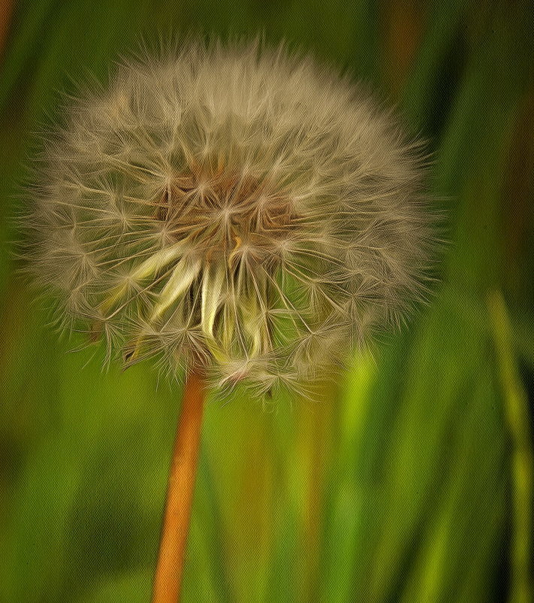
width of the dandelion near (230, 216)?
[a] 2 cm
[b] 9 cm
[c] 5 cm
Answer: c
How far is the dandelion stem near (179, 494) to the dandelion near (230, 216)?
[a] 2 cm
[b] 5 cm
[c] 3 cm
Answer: c
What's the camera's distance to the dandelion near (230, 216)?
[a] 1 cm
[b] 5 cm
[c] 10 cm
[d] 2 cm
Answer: c
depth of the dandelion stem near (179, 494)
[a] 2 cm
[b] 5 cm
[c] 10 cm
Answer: c
